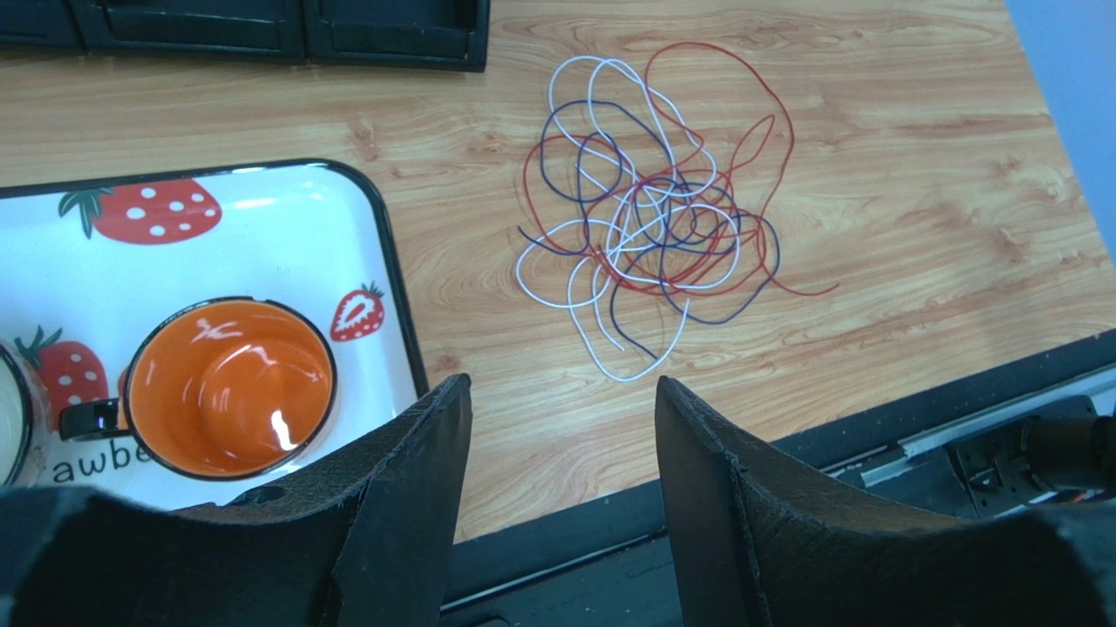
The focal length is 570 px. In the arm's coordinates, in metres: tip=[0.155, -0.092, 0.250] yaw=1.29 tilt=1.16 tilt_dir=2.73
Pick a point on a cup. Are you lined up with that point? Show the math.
Cup: at (234, 387)
Going straight down, the gripper lands at: (455, 437)
Offset right in the picture ≈ -0.133 m
Offset up in the picture ≈ 0.023 m
Picture right, in the arm's axes = (cos(yaw), sin(yaw)) = (cos(1.29), sin(1.29)) = (0.277, 0.961)
Picture up, in the arm's axes = (-sin(yaw), cos(yaw)) = (-0.961, 0.277)
Move = offset right * picture right + offset up * picture up = -0.133 * (0.277, 0.961) + 0.023 * (-0.961, 0.277) = (-0.059, -0.121) m
Goal = tip + move = (0.155, -0.092) + (-0.059, -0.121) = (0.096, -0.213) m
Distance to move = sqrt((-0.059)^2 + (-0.121)^2) = 0.135 m
Lined up (within 0.02 m)? 0.135 >= 0.02, so no
